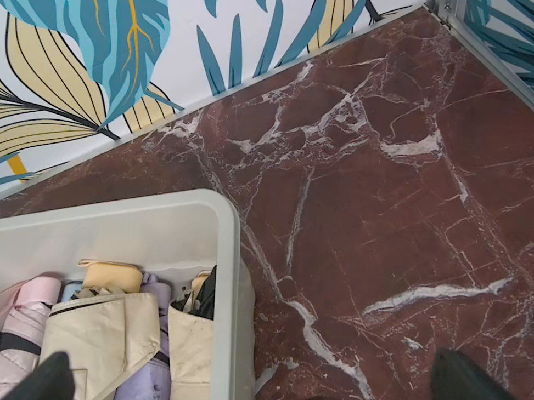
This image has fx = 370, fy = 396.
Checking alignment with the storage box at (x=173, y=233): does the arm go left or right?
Left.
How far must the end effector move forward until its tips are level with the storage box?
195 mm.
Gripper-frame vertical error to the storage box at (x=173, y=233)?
Down by 108 mm.
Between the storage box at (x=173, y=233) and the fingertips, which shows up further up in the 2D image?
The storage box at (x=173, y=233).
